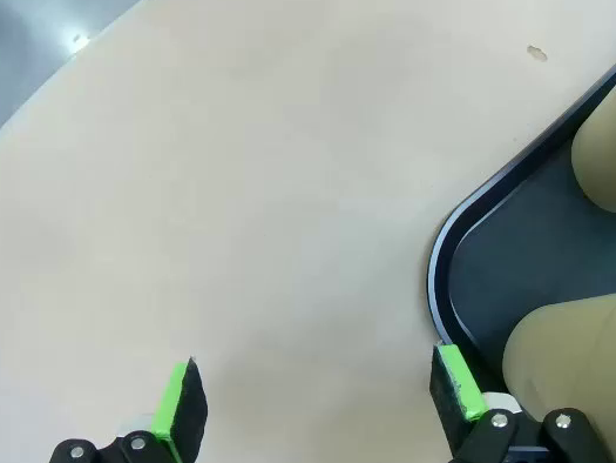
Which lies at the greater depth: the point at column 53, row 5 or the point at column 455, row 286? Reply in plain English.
Between the point at column 53, row 5 and the point at column 455, row 286, the more distant from the lens is the point at column 53, row 5.
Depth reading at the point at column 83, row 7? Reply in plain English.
From the viewpoint of this photo, the point at column 83, row 7 is 142.0 cm away.
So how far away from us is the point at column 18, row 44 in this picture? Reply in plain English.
From the viewpoint of this photo, the point at column 18, row 44 is 145.6 cm away.
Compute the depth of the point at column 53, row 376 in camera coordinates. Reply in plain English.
From the lens, the point at column 53, row 376 is about 26.1 cm away.
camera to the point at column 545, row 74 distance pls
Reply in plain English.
The camera is separated from the point at column 545, row 74 by 24.5 cm.
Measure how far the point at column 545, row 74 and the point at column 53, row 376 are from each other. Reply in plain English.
The 3D distance between the point at column 545, row 74 and the point at column 53, row 376 comes to 40.8 cm.
